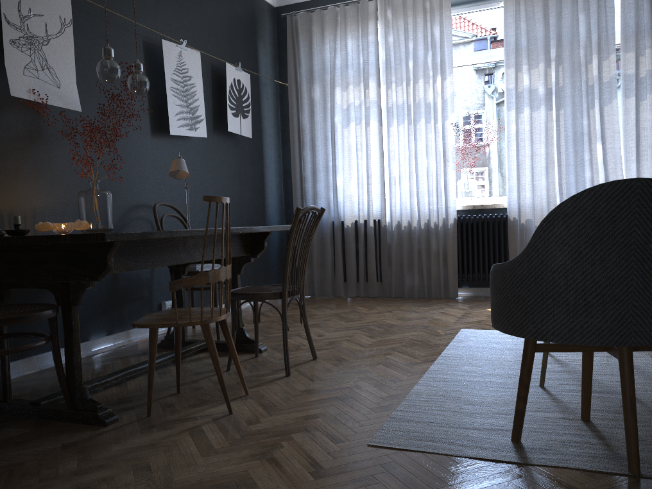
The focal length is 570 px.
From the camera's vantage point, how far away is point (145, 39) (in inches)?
157

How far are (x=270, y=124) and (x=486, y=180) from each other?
217 centimetres

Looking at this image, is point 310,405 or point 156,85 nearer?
point 310,405

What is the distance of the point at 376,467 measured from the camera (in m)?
1.67

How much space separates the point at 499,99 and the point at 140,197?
3.35 metres

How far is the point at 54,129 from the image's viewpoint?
3234mm

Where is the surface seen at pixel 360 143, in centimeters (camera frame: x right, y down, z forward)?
(33, -96, 541)

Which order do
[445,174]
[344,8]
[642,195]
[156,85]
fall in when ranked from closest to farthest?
[642,195], [156,85], [445,174], [344,8]

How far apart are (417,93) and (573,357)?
302 centimetres

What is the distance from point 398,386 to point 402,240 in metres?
2.86

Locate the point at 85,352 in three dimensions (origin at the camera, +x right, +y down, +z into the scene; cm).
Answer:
(-142, 64, 336)

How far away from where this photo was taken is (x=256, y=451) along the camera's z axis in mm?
1825

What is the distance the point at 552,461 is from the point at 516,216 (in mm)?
3505

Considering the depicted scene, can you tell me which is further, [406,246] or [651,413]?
[406,246]

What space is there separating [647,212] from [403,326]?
248cm

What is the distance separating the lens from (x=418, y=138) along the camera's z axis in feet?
16.9

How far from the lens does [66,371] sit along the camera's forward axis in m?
2.19

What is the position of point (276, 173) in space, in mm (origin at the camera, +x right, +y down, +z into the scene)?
(-504, -719, 5782)

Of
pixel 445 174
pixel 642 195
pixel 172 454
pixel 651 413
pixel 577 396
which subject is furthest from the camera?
pixel 445 174

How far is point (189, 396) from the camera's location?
246 centimetres

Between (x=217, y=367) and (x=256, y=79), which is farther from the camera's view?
(x=256, y=79)

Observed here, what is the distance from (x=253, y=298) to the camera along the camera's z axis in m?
2.78

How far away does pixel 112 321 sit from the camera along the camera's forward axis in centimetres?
361
